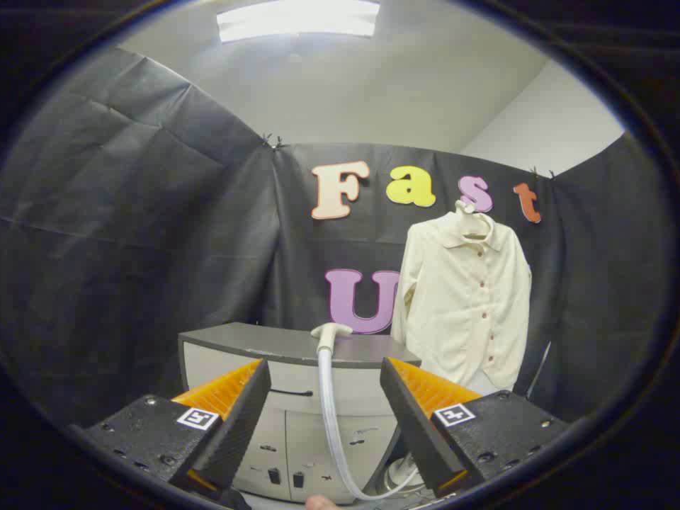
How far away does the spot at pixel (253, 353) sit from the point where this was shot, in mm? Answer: Depth: 382 millimeters.
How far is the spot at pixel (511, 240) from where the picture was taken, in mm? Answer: 619 millimeters or so.
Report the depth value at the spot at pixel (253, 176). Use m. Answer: Around 0.880 meters.
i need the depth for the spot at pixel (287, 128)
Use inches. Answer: The spot at pixel (287, 128) sits about 81.7 inches away.
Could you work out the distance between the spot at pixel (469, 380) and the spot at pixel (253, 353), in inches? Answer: Around 21.6 inches, point to point.
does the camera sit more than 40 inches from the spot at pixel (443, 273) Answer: No
